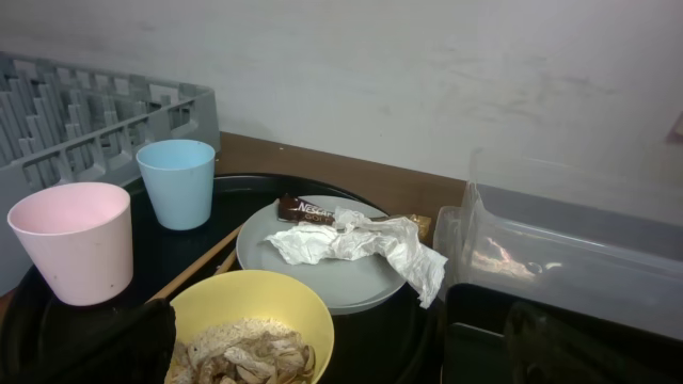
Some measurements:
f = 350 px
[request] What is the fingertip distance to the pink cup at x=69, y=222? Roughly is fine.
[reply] approx. 30 cm
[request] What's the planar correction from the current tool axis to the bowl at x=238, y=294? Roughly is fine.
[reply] left: 8 cm / down: 12 cm
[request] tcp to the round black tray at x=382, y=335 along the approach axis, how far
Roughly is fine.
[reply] approx. 15 cm
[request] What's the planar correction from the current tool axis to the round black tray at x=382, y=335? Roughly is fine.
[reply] right: 4 cm / down: 16 cm
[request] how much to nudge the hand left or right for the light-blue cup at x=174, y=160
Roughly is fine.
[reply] left: 19 cm
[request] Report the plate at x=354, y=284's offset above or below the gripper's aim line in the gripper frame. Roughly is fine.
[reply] down: 16 cm
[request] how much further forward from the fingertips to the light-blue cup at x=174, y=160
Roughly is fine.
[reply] approx. 30 cm
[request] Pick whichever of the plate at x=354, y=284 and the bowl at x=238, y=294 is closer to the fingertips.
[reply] the bowl
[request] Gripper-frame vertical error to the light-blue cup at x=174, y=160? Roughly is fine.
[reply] down: 6 cm
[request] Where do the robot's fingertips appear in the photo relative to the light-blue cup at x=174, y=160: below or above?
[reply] below
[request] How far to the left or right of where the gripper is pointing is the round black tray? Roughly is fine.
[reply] right: 4 cm
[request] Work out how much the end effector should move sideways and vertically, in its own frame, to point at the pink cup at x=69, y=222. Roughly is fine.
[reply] left: 23 cm / down: 7 cm
